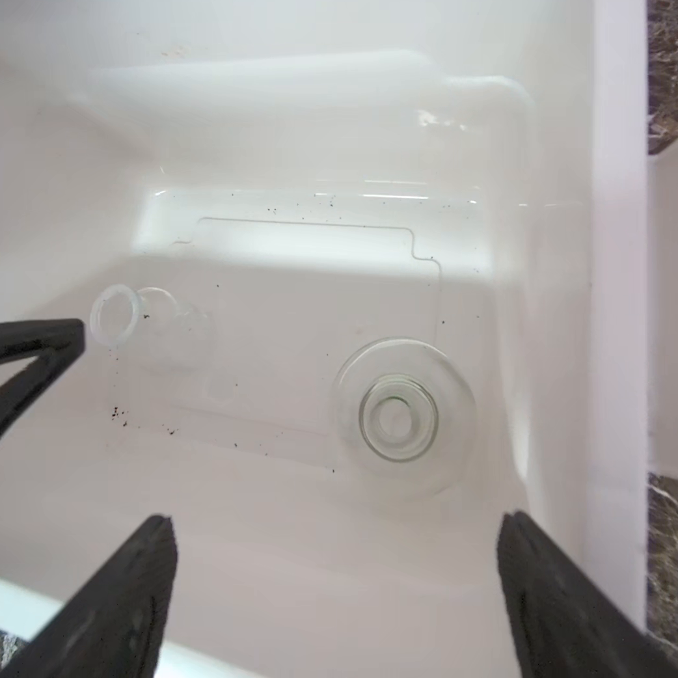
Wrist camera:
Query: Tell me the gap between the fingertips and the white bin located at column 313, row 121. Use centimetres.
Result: around 20.6 cm
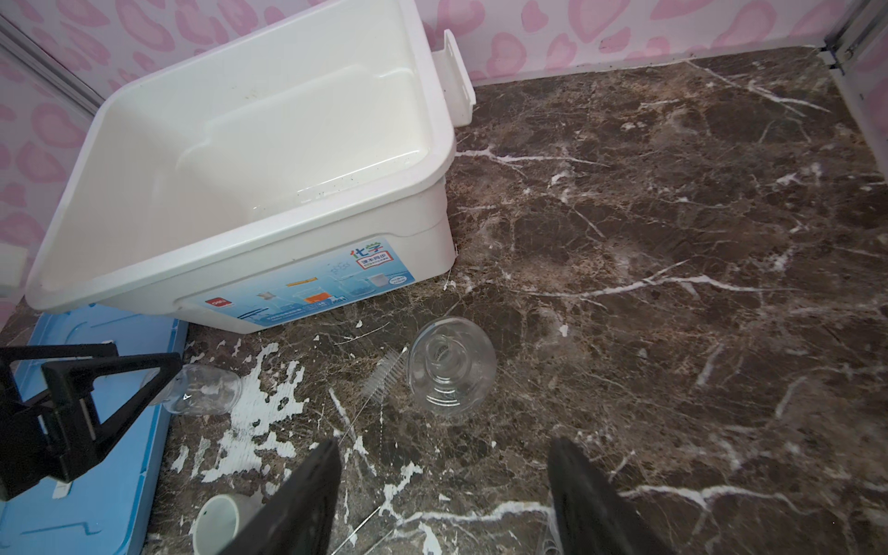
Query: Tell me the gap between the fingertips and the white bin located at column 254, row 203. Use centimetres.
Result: around 44.8 cm
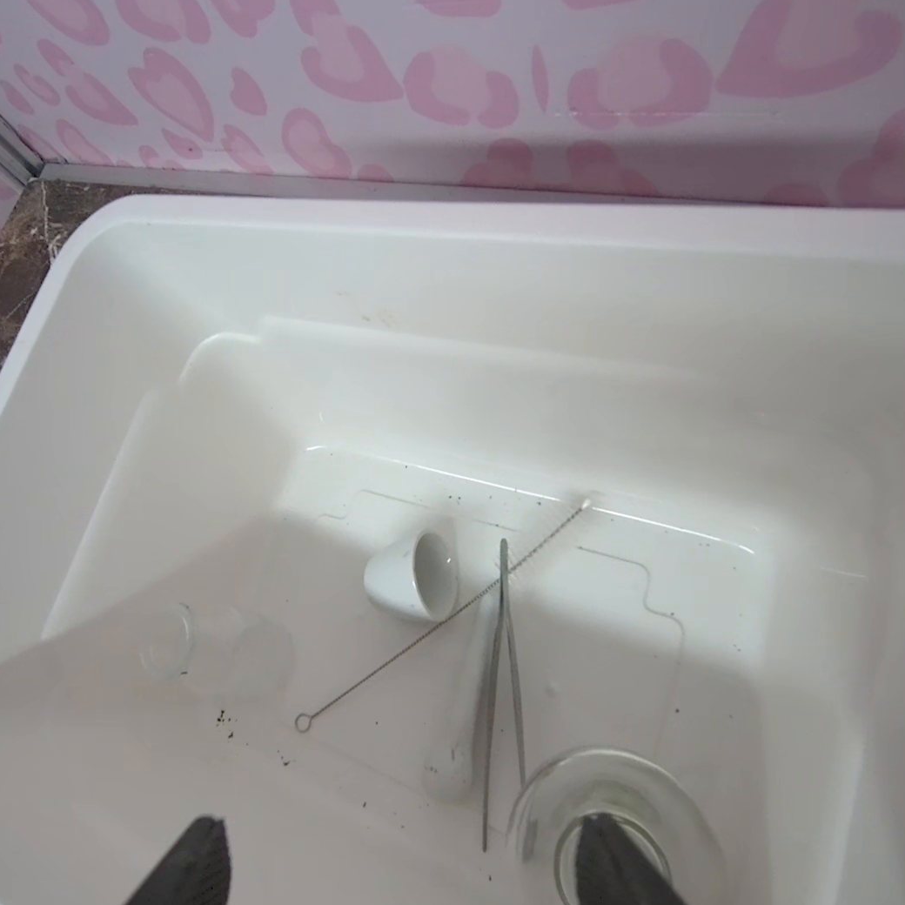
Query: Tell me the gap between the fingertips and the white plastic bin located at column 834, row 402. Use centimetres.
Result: around 17.5 cm
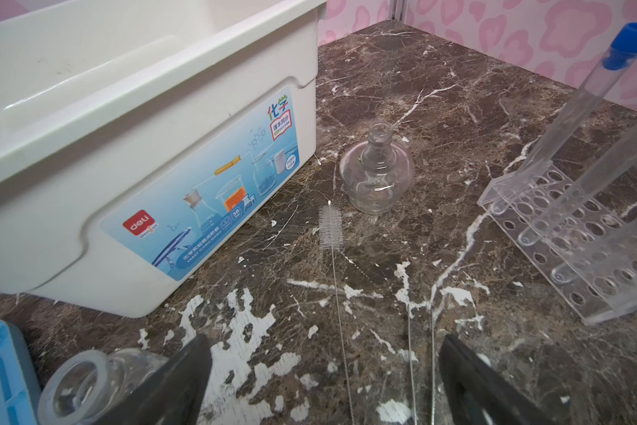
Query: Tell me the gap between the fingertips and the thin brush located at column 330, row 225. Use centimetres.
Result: around 17.2 cm
